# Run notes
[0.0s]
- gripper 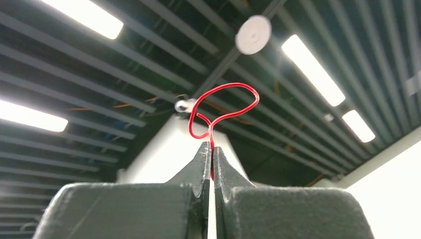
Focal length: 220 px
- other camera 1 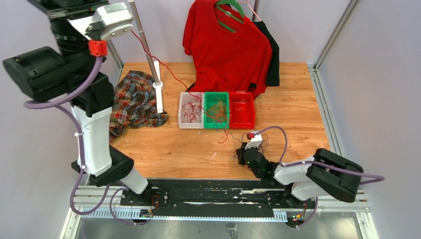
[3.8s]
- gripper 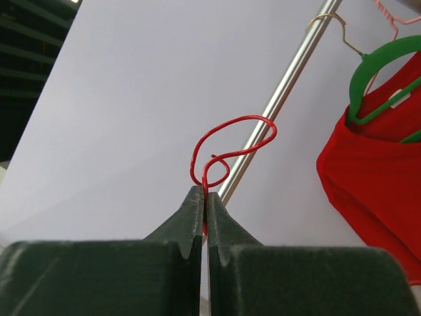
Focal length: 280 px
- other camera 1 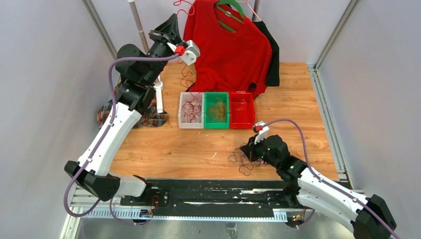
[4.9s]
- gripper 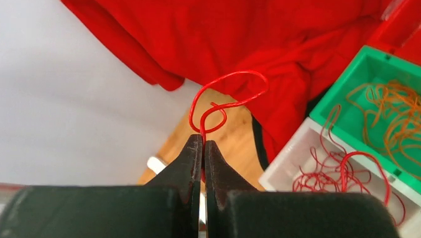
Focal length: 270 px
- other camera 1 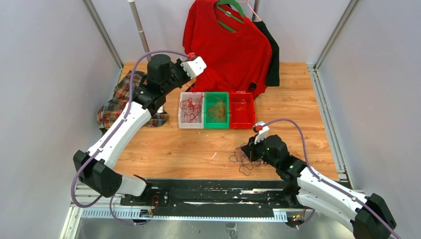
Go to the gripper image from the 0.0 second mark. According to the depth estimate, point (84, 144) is 1.68 m from the camera.
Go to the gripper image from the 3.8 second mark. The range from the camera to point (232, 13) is 0.50 m.
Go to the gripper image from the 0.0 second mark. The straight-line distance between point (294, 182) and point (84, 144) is 2.96 m.
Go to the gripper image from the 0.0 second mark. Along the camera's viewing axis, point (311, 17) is 1.48 m out.
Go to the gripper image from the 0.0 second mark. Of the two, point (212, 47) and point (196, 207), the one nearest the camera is point (196, 207).
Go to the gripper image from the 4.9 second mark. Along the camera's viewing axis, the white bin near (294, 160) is 0.41 m out.
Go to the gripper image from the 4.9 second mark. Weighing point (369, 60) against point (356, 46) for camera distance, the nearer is point (369, 60).
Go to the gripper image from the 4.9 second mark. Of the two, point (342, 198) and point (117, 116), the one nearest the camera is point (342, 198).
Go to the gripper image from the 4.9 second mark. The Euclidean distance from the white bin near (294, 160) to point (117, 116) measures 0.36 m.
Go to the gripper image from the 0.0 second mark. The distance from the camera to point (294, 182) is 3.39 m.
